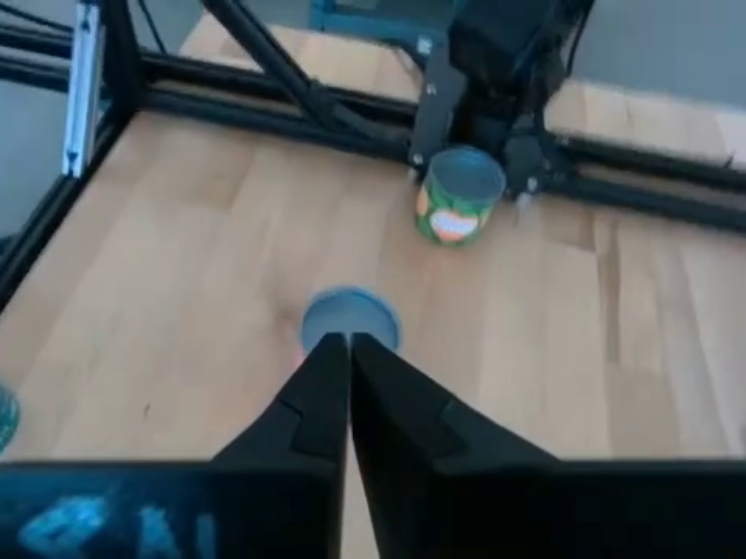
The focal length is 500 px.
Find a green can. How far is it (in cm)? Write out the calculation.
Pixel: (463, 185)
Endpoints: (434, 241), (479, 151)
Size in pixels = √((479 - 434)² + (241 - 151)²) = 101 px
Physical size ≈ 8.6 cm
Distance = focal length × physical size / size in pixels = 500 × 8.6 / 101 = 42.6 cm
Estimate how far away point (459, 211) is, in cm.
41.5
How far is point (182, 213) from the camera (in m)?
0.46
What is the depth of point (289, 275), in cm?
42.7
